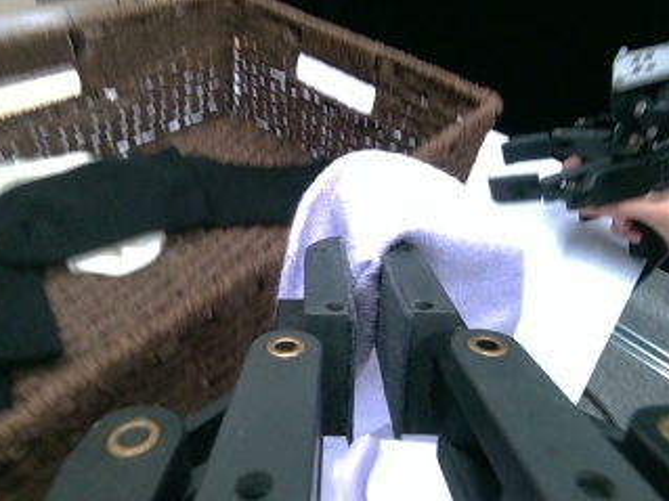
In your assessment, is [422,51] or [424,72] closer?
[424,72]

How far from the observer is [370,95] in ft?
1.321

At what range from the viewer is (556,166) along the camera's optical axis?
0.437m

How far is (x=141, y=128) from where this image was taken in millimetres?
383

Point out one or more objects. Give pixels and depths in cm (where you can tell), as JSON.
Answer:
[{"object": "lavender cloth", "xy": [412, 221]}, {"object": "basket", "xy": [212, 313], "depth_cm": 15.8}]

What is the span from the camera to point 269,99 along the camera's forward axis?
421 mm

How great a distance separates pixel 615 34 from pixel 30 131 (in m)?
0.942

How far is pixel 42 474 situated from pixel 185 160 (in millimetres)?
266

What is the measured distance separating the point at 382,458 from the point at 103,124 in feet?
1.046

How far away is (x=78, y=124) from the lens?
33.8 centimetres

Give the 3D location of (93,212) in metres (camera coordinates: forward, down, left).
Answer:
(0.302, -0.026, 0.165)

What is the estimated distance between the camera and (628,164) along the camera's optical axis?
33.1 centimetres

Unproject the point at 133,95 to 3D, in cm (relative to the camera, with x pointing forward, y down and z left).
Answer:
(36.3, -12.7, 16.5)

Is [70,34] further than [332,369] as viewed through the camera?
Yes

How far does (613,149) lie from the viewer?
354mm

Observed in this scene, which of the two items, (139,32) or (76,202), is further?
(139,32)

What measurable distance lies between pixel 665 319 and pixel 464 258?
1.544 meters

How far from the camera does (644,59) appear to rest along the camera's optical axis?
0.327 meters
